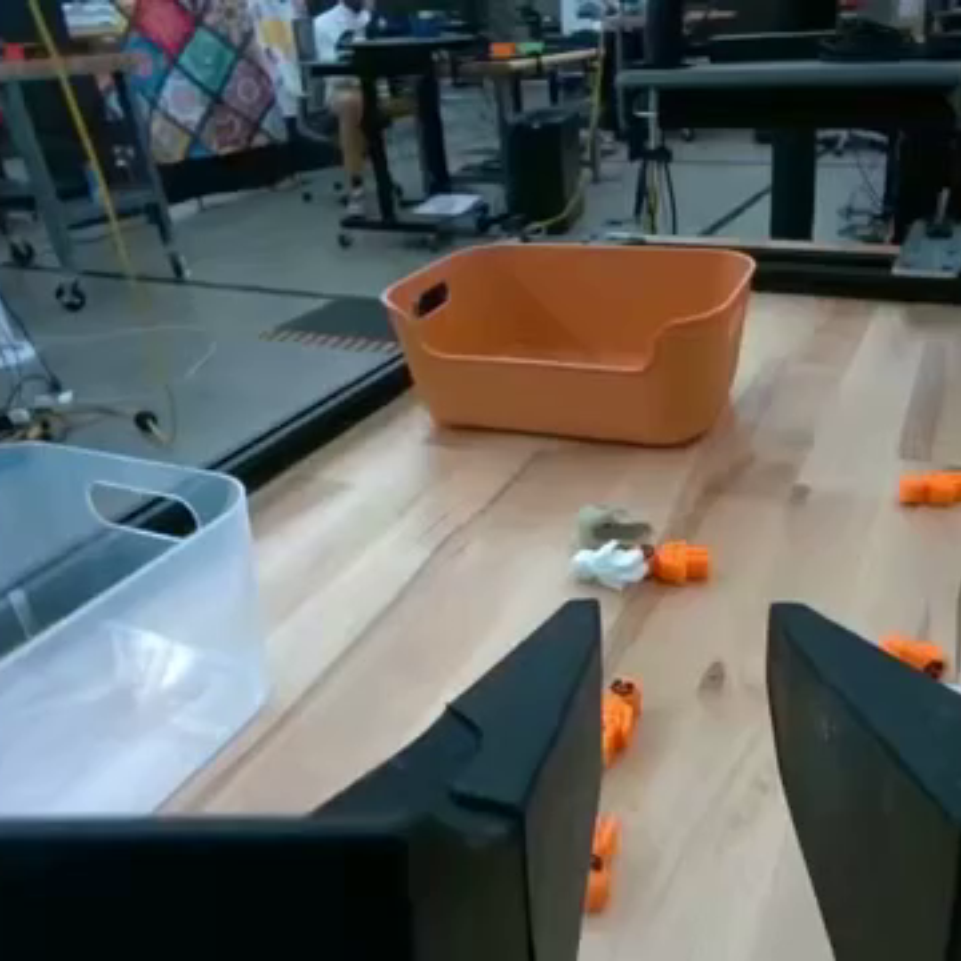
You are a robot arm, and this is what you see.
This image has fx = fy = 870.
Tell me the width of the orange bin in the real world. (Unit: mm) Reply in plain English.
The span of the orange bin from edge to edge is 193 mm.

